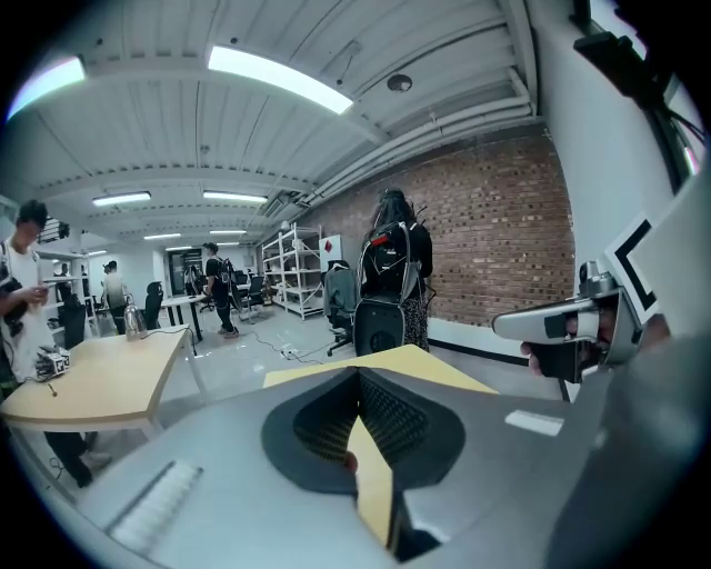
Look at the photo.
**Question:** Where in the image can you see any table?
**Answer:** column 417, row 361

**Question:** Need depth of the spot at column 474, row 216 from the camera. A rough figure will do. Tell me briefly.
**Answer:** Around 153 cm.

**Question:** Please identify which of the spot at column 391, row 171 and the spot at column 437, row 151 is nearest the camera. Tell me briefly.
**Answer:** The spot at column 437, row 151 is closer to the camera.

